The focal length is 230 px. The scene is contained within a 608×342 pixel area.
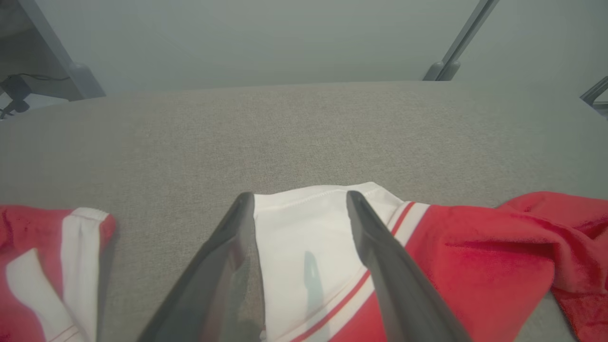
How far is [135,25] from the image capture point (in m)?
0.440

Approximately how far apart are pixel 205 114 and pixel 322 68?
1.529ft

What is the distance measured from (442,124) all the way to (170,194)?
332mm

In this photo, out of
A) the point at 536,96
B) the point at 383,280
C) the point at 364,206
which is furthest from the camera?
the point at 536,96

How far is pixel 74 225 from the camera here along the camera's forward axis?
152 millimetres

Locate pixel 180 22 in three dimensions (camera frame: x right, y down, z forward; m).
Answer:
(-0.249, -0.326, 0.457)

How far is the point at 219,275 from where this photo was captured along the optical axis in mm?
67

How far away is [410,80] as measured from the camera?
28.87 inches

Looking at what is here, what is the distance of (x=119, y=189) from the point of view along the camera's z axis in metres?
0.190

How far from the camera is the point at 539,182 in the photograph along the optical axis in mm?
281

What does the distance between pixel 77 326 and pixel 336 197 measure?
0.195 m

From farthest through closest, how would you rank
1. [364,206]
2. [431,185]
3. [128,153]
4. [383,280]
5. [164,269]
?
[431,185] → [128,153] → [164,269] → [364,206] → [383,280]

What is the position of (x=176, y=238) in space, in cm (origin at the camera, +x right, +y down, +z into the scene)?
(-9.6, 4.2, 17.4)

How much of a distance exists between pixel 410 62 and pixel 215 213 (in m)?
0.733

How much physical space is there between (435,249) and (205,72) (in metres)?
0.606

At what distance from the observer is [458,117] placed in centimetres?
32.9

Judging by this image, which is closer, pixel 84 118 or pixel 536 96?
pixel 84 118

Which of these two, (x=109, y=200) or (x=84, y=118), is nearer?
(x=109, y=200)

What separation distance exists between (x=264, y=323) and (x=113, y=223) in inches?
5.33

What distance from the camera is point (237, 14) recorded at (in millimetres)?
473

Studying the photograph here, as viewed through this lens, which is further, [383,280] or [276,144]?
[276,144]

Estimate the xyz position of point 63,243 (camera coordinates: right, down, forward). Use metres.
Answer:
(-0.155, 0.039, 0.143)

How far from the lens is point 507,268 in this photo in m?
0.151
